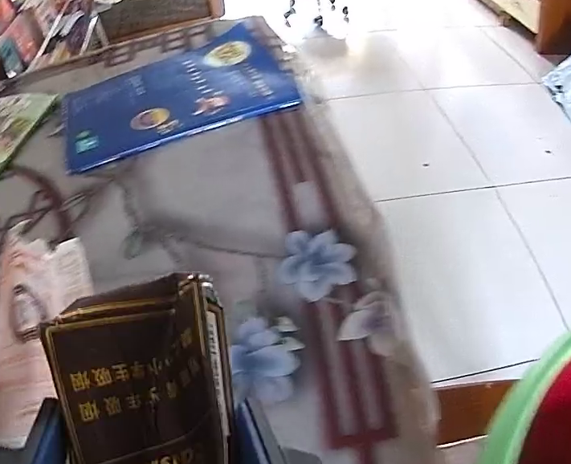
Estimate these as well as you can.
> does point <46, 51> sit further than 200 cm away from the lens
nope
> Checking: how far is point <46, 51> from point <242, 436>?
~154.7 cm
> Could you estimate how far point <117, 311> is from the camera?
~10.8 cm
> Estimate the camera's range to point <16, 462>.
~7.9 cm
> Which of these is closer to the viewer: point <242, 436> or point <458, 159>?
point <242, 436>
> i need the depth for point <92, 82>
~61.0 cm
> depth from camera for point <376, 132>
~173.4 cm
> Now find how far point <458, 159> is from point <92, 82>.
~130.1 cm
